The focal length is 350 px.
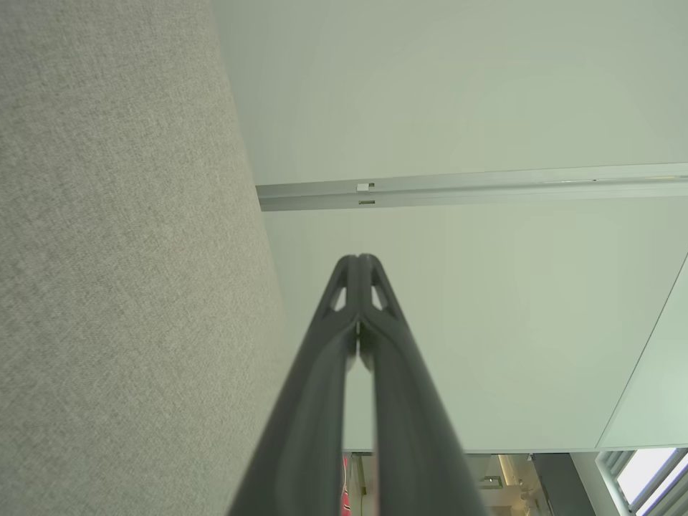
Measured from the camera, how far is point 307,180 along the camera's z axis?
2.350 feet

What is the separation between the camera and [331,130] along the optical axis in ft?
2.159

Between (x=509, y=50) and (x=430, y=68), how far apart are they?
133 millimetres

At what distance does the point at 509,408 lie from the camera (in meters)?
1.035

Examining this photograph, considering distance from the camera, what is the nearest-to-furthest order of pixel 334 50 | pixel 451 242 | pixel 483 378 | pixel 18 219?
pixel 18 219 → pixel 334 50 → pixel 451 242 → pixel 483 378

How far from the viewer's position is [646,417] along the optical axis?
3.343ft

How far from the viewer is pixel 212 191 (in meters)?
0.293

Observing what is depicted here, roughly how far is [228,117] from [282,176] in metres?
0.385

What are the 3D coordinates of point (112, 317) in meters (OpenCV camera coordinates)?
(-0.120, 0.031, 0.183)

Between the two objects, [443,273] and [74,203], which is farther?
[443,273]

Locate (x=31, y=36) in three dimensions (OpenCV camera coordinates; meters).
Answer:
(-0.131, -0.093, 0.139)

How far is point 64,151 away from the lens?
156mm

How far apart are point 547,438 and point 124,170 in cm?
134.9

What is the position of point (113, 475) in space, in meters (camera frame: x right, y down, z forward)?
(-0.119, 0.113, 0.181)

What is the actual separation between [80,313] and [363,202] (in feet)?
1.992

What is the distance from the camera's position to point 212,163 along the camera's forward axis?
29.5 centimetres

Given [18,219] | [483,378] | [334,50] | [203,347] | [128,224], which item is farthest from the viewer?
[483,378]

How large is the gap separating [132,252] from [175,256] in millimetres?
41

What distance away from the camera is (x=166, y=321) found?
227 millimetres

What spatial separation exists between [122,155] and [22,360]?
0.112m

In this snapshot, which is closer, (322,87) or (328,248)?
(322,87)

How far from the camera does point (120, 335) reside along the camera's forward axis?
0.619 ft

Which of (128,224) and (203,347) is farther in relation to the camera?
(203,347)
